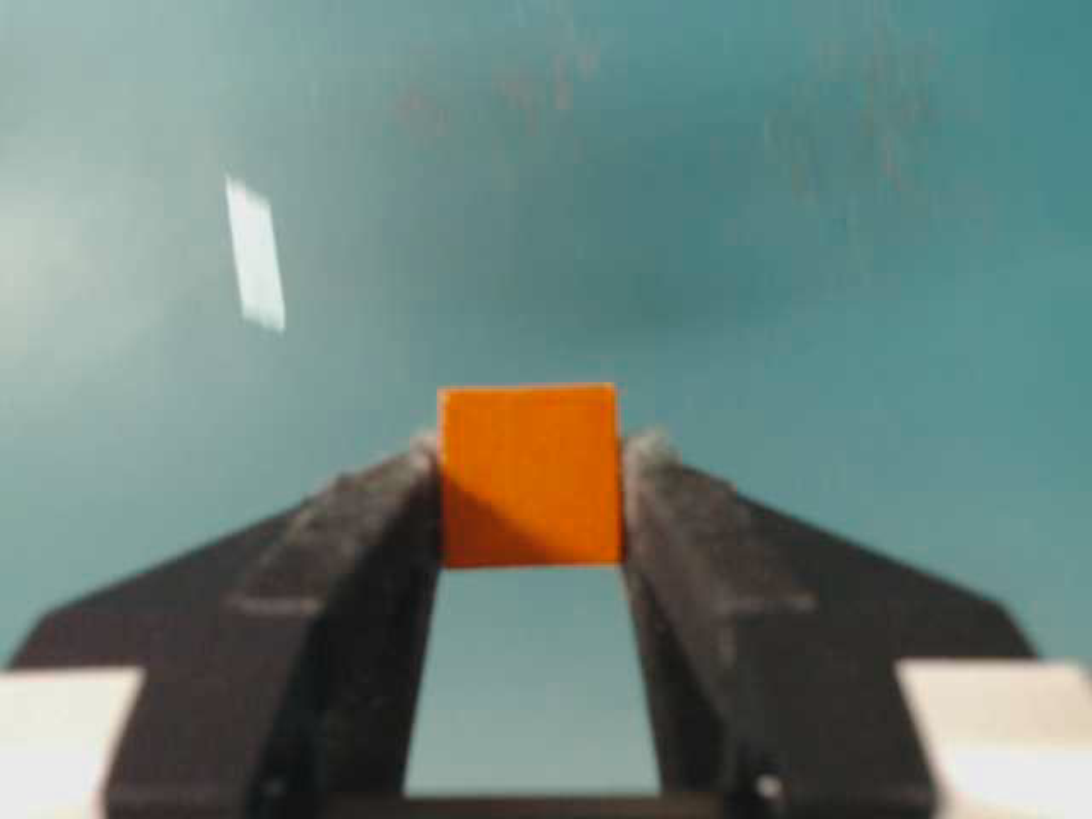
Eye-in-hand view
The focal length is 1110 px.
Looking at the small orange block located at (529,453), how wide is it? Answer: 2.3 centimetres wide.
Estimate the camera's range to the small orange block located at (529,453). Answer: Maybe 14.6 centimetres.
